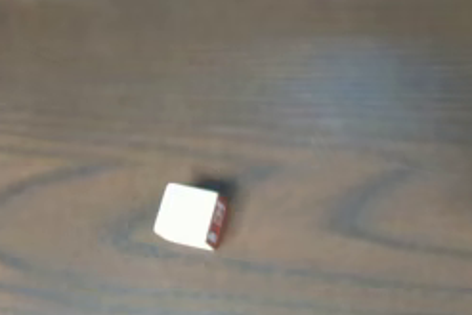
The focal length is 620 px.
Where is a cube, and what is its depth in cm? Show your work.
Location: (190, 220)
Endpoints: (159, 208), (224, 224)
Size in pixels = √((224 - 159)² + (224 - 208)²) = 67 px
Real size ≈ 3.8 cm
Depth = focal length × real size / size in pixels = 620 × 3.8 / 67 = 35.2 cm
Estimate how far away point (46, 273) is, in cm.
37.8
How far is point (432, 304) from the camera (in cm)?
35.4
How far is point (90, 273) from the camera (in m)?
0.376
